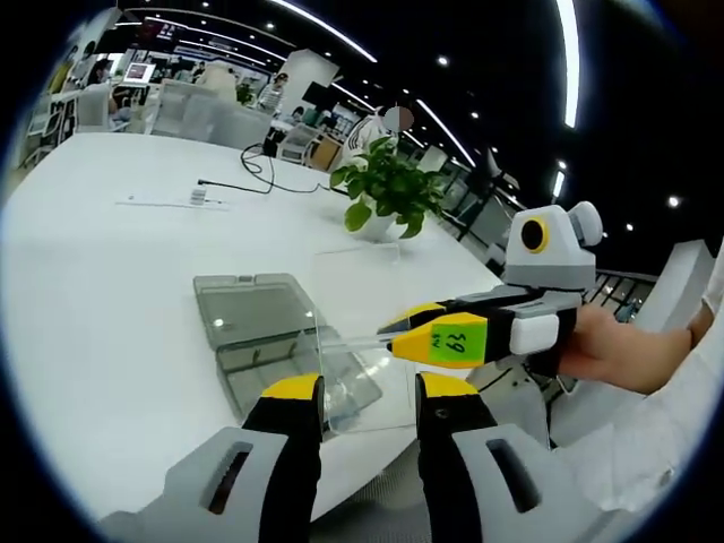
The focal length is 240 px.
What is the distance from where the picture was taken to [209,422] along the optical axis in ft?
0.533

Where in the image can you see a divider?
(369,385)

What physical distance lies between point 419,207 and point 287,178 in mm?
553

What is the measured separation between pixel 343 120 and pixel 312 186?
15.112ft

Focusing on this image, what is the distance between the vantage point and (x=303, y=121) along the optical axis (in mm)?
3160

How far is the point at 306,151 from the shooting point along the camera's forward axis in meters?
2.834

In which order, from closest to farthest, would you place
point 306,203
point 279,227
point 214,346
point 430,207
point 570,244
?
point 570,244 < point 214,346 < point 279,227 < point 430,207 < point 306,203

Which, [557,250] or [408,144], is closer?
[557,250]

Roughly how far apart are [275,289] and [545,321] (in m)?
0.337

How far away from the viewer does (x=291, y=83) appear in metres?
3.805

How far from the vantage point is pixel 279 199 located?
0.663 metres

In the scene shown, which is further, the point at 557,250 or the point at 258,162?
the point at 258,162

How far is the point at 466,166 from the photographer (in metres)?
4.934

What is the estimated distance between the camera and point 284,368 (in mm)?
269

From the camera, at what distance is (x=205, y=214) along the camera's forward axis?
414 millimetres

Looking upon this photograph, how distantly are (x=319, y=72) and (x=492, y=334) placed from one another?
238.48 inches

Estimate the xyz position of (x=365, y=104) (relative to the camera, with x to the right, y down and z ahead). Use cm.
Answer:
(-3.0, -387.3, 459.0)

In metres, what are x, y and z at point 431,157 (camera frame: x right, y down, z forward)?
(1.547, -2.723, 5.149)
